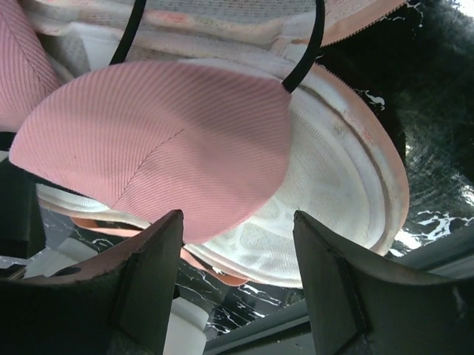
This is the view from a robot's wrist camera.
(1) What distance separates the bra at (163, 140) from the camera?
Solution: The distance between the camera and the bra at (163, 140) comes out to 13.6 centimetres.
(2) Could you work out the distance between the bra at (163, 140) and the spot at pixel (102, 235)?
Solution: A string stretched from the bra at (163, 140) to the spot at pixel (102, 235) would measure 24.1 centimetres.
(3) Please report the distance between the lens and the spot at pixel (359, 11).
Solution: Measured from the camera, the spot at pixel (359, 11) is 10.4 centimetres away.
